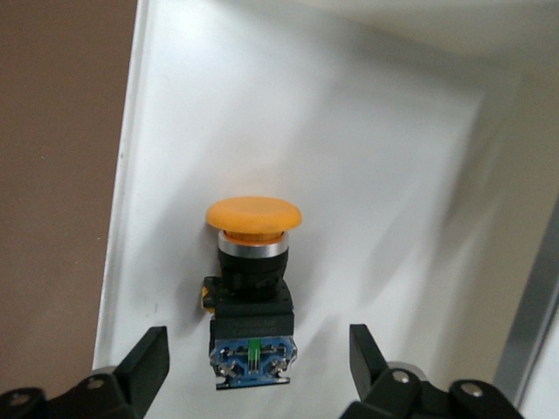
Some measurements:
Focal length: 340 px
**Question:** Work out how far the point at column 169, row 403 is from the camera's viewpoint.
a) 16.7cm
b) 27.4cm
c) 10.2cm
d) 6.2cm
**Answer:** a)

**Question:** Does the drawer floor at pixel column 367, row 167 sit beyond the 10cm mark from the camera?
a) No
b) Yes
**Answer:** b)

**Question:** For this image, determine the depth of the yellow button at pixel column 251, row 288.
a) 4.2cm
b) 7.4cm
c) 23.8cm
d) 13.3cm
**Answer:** d)

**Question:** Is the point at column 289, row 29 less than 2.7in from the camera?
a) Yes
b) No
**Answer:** b)

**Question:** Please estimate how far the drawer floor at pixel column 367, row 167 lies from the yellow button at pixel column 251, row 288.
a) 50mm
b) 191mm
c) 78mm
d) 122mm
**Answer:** c)

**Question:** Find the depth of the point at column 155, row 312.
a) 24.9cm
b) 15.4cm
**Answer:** b)

